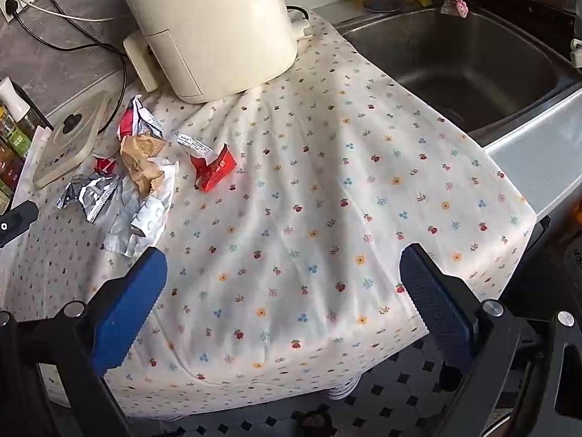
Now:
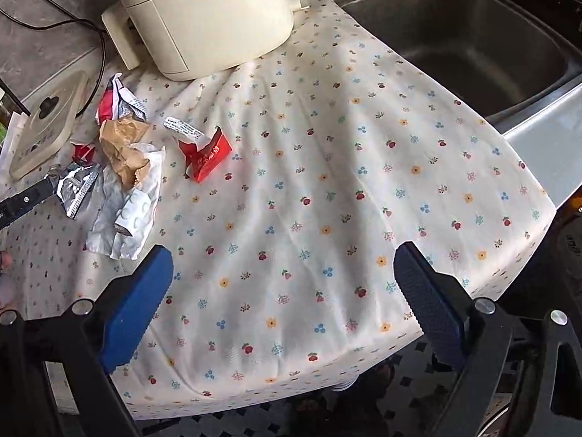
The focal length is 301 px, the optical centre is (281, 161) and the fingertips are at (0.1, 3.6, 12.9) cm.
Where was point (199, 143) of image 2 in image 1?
[208, 158]
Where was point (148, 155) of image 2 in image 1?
[163, 168]
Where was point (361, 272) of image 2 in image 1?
[342, 269]
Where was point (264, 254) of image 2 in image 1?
[259, 253]
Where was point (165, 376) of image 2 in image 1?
[165, 359]
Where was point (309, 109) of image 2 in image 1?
[306, 129]
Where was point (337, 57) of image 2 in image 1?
[333, 82]
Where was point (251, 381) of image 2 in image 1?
[240, 365]
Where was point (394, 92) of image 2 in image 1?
[382, 112]
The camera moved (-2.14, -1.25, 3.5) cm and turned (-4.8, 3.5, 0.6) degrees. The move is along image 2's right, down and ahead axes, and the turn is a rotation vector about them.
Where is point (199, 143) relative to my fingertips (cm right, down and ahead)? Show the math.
Same point in image 1: (208, 158)
Lens distortion: small
With the camera's turn undone = (208, 158) rotated by (4.8, -3.5, -0.6) degrees = (188, 133)
Parallax in x = 188 − 199 = -11 px
Pixels from centre = 188 − 281 = -93 px
Depth = (focal length × move right − pixels from centre × move ahead) ÷ parallax = (301 × (-2.14) − (-93) × 3.5) ÷ (-11) = (-644.14 − (-325.5)) ÷ (-11) = -318.64 ÷ (-11) = 29.0 cm
Right of the camera ≈ -8.1 cm
Down from the camera ≈ -1.8 cm
From the fingertips = (right, down, depth) − fingertips = (-8.1, -1.8, 29.0) − (0.1, 3.6, 12.9) = (-8.2, -5.4, 16.1) cm
If I closed now, would that point be between the fingertips? no
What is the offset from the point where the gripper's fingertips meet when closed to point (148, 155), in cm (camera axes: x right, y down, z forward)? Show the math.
Same point in image 1: (163, 168)
Lens distortion: small
With the camera's turn undone = (163, 168) rotated by (4.8, -3.5, -0.6) degrees = (141, 144)
Parallax in y = 144 − 155 = -11 px
Pixels from centre = 144 − 161 = -17 px
Depth = (focal length × move down − pixels from centre × move ahead) ÷ parallax = (301 × (-1.25) − (-17) × 3.5) ÷ (-11) = (-376.25 − (-59.5)) ÷ (-11) = -316.75 ÷ (-11) = 28.8 cm
Right of the camera ≈ -13.6 cm
Down from the camera ≈ -0.6 cm
From the fingertips = (right, down, depth) − fingertips = (-13.6, -0.6, 28.8) − (0.1, 3.6, 12.9) = (-13.7, -4.2, 15.9) cm
If I closed now, would that point be between the fingertips? no
